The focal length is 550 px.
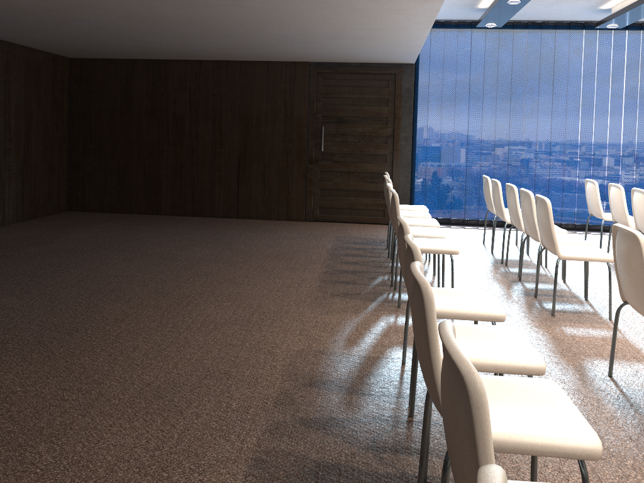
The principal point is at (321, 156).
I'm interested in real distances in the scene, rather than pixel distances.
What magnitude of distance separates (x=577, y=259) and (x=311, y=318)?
6.79 ft

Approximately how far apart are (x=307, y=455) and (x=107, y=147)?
746 centimetres

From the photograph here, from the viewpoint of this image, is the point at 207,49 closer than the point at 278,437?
No

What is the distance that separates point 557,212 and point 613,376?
18.3 feet

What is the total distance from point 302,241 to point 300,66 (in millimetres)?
2874

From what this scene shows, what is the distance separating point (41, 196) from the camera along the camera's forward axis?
8.17 m

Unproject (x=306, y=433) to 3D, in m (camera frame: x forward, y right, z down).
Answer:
(2.44, -0.07, 1.23)

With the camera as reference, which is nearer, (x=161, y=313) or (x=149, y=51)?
(x=161, y=313)

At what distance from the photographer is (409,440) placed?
7.89ft

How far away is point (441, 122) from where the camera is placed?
8461mm

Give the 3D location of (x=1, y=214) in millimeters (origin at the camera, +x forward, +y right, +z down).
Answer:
(7319, -4255, 767)

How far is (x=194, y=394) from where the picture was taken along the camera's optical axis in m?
2.78

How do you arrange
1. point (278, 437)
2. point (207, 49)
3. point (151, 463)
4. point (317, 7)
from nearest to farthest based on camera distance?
point (151, 463) → point (278, 437) → point (317, 7) → point (207, 49)

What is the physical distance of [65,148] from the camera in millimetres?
8751

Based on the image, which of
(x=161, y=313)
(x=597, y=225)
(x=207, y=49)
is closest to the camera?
(x=161, y=313)

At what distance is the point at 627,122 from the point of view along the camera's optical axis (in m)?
8.20

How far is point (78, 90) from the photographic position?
8.81 m

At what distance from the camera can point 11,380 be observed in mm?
2869

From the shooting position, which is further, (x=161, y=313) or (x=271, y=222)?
(x=271, y=222)

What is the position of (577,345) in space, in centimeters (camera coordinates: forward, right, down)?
(360, 167, 124)

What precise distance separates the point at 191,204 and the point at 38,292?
4277 mm

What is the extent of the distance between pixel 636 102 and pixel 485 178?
3.20m

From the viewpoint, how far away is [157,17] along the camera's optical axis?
218 inches
